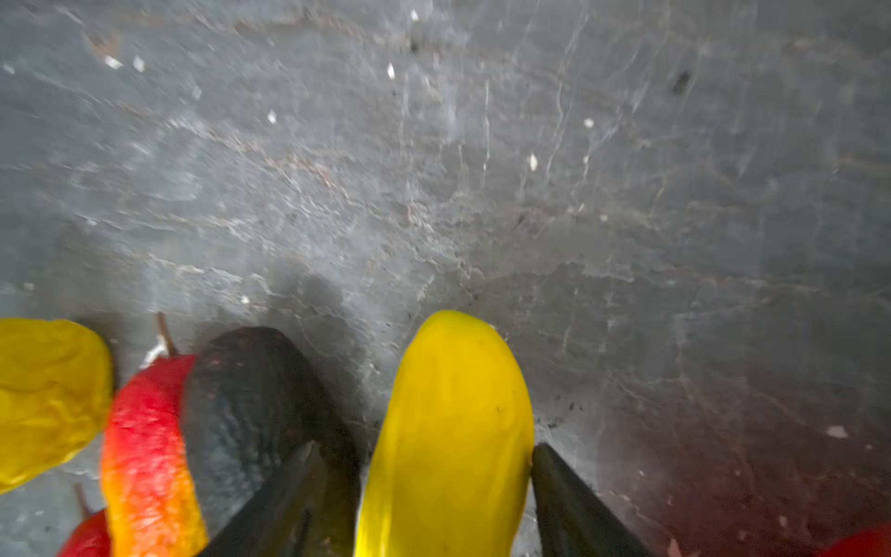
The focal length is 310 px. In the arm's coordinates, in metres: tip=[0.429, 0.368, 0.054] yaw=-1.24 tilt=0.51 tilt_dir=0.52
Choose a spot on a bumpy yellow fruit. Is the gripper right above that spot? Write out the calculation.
Bumpy yellow fruit: at (443, 501)
Spot straight below the gripper: (428, 454)
Offset right in the picture ≈ 0.005 m
Offset up in the picture ≈ -0.008 m
Picture right, in the arm's axes = (cos(yaw), sin(yaw)) = (cos(-1.24), sin(-1.24)) = (0.325, -0.946)
Picture up, in the arm's axes = (-sin(yaw), cos(yaw)) = (0.946, 0.325)
Move = offset right × picture right + offset up × picture up = 0.005 × (0.325, -0.946) + (-0.008) × (0.946, 0.325) = (-0.006, -0.007) m
Target = tip + move = (0.429, 0.368) + (-0.006, -0.007) = (0.423, 0.361) m
Distance to move = √((-0.006)² + (-0.007)²) = 0.009 m
Lined up (within 0.02 m)? 0.009 < 0.02, so yes
